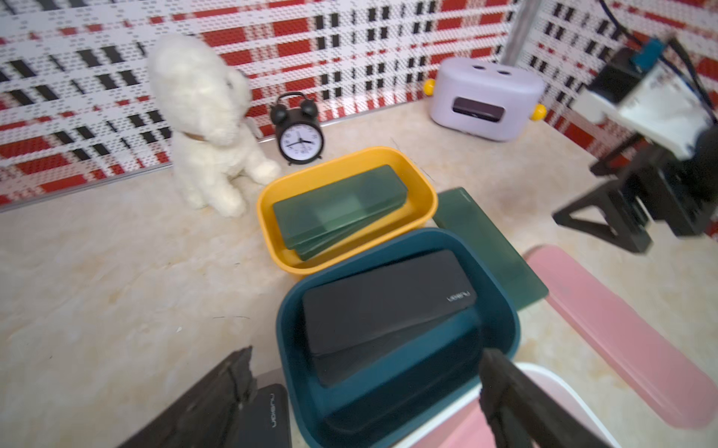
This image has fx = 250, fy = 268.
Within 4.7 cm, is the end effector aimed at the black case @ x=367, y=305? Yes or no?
no

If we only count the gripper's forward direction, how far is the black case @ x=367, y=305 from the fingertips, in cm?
14.8 cm

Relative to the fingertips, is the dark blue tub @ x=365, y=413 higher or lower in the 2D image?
lower

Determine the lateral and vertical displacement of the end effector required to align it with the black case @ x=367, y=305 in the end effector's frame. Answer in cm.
right 0.6 cm, then down 11.7 cm

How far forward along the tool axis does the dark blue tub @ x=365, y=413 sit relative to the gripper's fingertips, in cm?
9.0 cm

